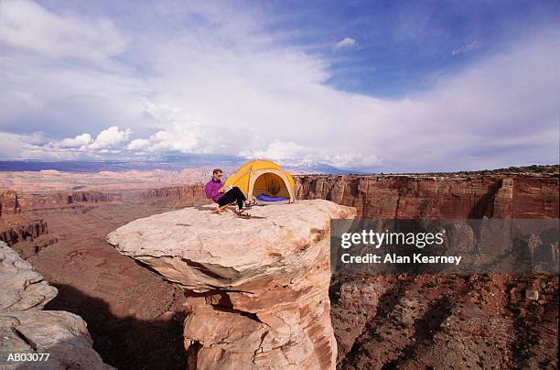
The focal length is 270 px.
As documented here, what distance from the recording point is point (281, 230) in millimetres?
9633

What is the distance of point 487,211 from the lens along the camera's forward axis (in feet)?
91.7

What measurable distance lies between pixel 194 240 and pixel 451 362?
23.6m

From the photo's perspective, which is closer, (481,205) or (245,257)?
(245,257)

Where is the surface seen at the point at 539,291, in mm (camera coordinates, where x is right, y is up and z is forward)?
(22891, -9407, 23875)

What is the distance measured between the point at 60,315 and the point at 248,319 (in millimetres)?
10470

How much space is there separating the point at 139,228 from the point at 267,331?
20.7ft

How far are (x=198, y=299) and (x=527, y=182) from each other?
29892 mm

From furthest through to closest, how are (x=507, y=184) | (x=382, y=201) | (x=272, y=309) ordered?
(x=382, y=201)
(x=507, y=184)
(x=272, y=309)

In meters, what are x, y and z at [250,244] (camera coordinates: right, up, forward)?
(-0.96, -1.91, 8.73)

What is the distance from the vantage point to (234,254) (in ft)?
27.2

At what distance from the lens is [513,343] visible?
21328mm

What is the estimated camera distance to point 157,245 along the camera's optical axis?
8664 mm

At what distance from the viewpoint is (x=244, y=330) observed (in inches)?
424

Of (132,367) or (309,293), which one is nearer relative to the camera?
(309,293)

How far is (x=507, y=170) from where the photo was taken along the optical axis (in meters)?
35.9

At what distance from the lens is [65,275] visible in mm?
49344

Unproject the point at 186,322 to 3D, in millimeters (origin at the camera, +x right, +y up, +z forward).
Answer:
(-4160, -6108, 12000)

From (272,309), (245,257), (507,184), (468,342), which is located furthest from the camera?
(507,184)

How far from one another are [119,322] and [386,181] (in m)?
39.6

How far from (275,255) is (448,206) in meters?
30.8

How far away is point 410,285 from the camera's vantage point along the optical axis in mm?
31438

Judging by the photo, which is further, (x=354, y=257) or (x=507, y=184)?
(x=354, y=257)
